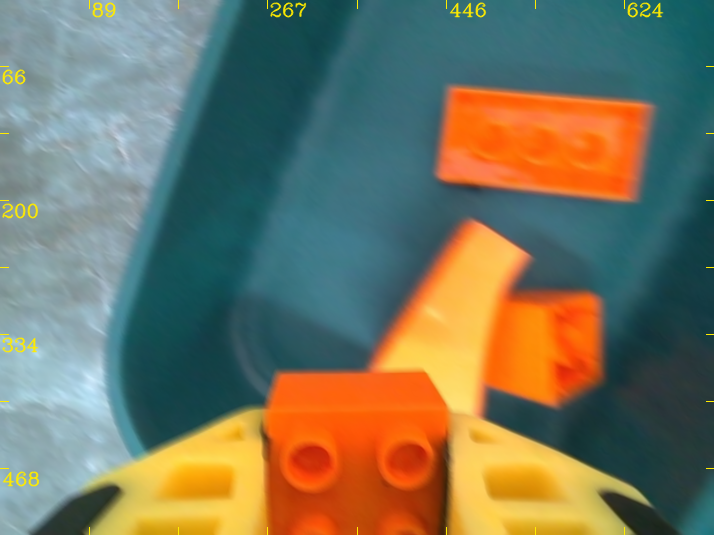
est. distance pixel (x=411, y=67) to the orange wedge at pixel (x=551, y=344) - 11 cm
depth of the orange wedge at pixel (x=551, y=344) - 14 cm
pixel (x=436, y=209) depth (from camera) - 17 cm
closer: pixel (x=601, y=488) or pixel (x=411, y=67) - pixel (x=601, y=488)
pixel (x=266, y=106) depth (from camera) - 15 cm
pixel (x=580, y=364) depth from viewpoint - 15 cm
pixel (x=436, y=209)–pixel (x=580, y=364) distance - 7 cm
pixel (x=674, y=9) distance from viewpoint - 16 cm
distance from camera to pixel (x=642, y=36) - 16 cm
